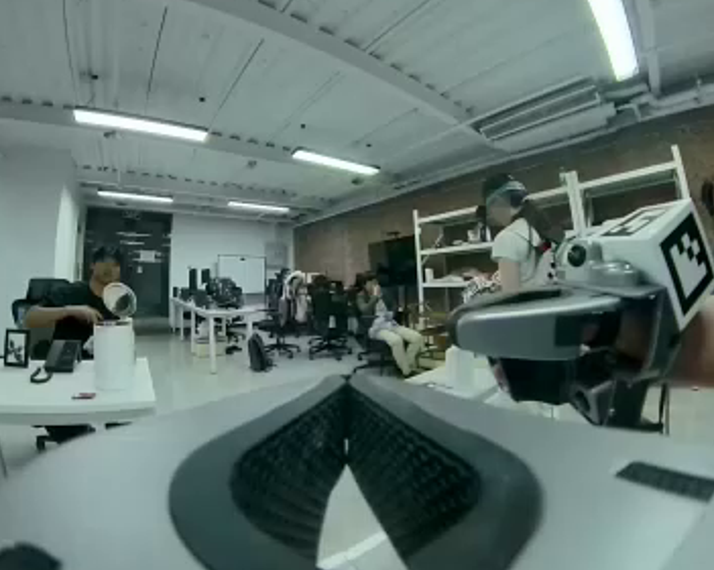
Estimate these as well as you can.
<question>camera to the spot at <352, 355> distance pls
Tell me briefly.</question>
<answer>Measured from the camera, the spot at <352, 355> is 447.4cm away.</answer>
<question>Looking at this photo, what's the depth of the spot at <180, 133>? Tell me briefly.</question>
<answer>The spot at <180, 133> lies at roughly 228.5cm from the camera.</answer>
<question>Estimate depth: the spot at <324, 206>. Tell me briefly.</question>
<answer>From the lens, the spot at <324, 206> is about 518.0cm away.</answer>
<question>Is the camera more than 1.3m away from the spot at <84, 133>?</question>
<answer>yes</answer>
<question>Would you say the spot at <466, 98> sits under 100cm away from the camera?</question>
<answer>no</answer>
